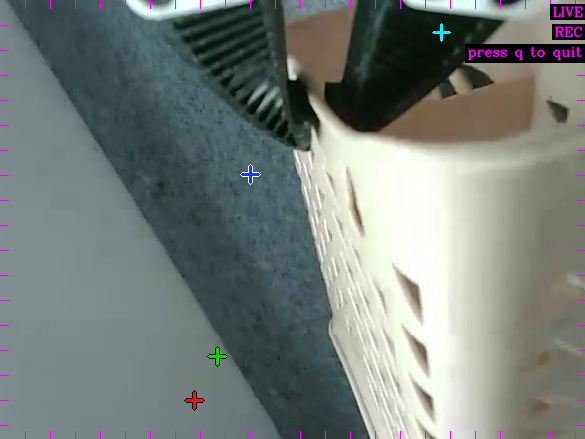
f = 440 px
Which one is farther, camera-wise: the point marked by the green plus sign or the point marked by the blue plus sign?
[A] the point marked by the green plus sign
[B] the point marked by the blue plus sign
[A]
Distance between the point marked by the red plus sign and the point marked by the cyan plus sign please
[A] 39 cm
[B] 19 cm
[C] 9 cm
[A]
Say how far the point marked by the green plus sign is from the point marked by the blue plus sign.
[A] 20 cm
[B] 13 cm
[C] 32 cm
[A]
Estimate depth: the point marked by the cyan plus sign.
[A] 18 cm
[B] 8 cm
[B]
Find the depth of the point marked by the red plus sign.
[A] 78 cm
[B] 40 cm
[B]
